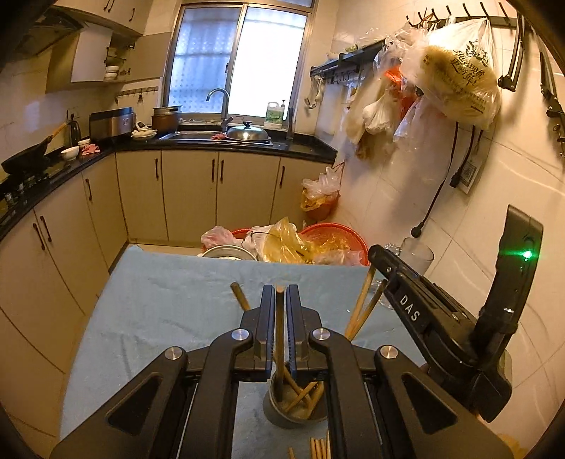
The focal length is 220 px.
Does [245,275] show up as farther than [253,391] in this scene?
Yes

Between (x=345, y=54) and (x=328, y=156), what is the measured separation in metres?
0.66

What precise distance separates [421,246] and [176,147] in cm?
128.3

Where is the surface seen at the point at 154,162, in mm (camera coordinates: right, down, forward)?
(-783, -449, 1120)

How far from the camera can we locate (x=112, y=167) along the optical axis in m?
1.02

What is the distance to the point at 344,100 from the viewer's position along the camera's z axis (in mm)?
1099

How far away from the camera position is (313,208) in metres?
1.17

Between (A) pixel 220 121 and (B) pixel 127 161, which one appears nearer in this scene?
(B) pixel 127 161

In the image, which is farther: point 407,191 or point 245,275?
point 407,191

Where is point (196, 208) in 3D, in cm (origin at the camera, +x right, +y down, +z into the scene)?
(-56.3, -17.8, 135.6)

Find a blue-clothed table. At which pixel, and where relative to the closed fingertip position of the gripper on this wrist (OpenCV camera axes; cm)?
(169, 293), offset (-21.1, 7.6, 23.2)

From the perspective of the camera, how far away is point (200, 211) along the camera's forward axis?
1.37 metres

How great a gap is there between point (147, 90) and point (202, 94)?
49.3cm

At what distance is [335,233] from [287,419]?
796 millimetres

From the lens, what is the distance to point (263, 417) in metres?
0.22

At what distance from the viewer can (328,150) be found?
135.4cm

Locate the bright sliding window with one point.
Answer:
[239,59]

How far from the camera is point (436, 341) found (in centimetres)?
8.1

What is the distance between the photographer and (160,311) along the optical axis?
324 mm
